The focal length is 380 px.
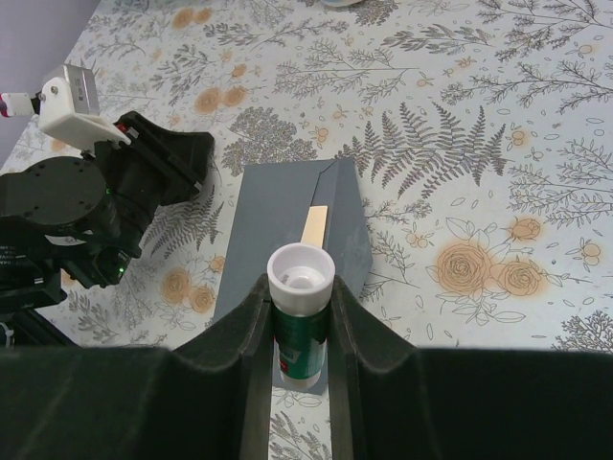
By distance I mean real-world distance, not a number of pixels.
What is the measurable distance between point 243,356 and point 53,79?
0.333m

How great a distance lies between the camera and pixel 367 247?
311 mm

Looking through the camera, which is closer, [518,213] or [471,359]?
[471,359]

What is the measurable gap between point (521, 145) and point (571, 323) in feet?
0.482

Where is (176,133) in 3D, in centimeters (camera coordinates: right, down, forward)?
(-13.7, -10.5, 39.4)

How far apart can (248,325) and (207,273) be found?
316mm

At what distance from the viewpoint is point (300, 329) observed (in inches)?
4.73

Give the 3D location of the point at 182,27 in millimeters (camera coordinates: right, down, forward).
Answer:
(-185, -307, 554)

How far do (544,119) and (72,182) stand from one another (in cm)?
37.1

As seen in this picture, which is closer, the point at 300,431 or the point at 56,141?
the point at 300,431

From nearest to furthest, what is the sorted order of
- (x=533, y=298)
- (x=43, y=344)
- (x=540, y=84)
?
(x=533, y=298) → (x=540, y=84) → (x=43, y=344)

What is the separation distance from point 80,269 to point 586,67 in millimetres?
452

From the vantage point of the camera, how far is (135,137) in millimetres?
335

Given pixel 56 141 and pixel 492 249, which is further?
pixel 56 141

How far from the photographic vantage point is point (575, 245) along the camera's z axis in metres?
0.276

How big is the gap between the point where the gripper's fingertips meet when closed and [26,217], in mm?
203

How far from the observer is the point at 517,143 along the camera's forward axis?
12.39 inches

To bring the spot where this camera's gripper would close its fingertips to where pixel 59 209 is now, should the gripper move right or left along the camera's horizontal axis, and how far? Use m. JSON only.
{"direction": "left", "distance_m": 0.162}

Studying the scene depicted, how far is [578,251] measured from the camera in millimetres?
274

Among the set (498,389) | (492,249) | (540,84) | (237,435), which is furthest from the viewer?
(540,84)

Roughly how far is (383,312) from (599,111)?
23.7 centimetres

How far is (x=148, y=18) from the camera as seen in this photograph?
0.597 metres

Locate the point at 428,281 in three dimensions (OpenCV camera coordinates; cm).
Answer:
(10.0, 3.9, 30.8)

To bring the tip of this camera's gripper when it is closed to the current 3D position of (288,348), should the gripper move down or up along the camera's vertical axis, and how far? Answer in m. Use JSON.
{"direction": "down", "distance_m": 0.021}

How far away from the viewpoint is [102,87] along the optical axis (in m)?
0.585

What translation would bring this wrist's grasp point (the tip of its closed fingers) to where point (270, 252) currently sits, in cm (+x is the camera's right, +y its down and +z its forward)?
(-3.4, -0.1, 22.3)

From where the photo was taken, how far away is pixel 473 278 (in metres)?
0.296
